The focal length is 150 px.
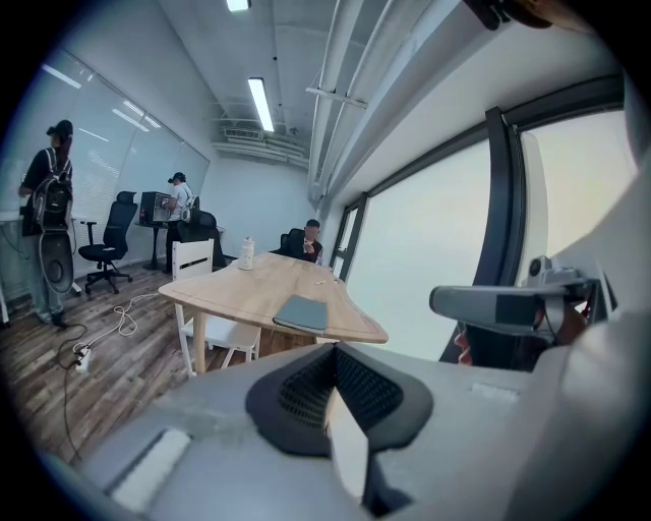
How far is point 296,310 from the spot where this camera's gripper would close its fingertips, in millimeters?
409

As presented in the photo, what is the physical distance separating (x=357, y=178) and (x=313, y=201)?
2.307 metres

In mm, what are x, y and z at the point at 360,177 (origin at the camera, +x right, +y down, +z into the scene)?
(340, -902, 1464)

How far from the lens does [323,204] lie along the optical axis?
3146 mm

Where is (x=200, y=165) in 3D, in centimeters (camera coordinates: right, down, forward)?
(-298.0, -230.4, 260.1)

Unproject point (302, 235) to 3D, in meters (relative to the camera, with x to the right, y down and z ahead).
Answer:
(-0.343, -0.375, 2.022)

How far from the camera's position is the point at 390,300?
1.037 metres

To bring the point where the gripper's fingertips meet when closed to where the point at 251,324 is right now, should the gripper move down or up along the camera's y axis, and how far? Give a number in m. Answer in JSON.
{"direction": "down", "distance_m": 0.112}

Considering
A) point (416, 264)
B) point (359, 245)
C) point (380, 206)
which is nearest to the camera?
point (416, 264)

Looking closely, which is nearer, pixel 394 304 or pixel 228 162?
pixel 394 304

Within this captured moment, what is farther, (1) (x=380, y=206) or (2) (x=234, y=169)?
(2) (x=234, y=169)

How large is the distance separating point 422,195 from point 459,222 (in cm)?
39.6

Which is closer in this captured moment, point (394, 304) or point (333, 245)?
point (394, 304)

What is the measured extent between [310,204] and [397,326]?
3.419m

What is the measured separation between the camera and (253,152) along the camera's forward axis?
9.523 ft

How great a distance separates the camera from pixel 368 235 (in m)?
1.655

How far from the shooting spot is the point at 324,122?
1.026 meters

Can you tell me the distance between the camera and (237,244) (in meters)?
3.524

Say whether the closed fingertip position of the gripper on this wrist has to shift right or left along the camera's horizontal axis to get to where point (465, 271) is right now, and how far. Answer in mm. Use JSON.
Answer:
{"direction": "right", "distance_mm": 587}

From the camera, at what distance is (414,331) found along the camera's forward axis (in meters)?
0.740

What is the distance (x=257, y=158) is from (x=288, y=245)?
3.007m

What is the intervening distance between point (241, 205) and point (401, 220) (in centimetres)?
371.1

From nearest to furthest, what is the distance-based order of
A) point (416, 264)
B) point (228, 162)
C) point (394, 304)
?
1. point (416, 264)
2. point (394, 304)
3. point (228, 162)

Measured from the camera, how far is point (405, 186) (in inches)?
44.15

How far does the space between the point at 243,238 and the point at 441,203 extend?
155.04 inches

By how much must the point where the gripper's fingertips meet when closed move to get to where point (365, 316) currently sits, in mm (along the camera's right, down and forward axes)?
(148, 169, 496)

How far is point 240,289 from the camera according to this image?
1.784ft
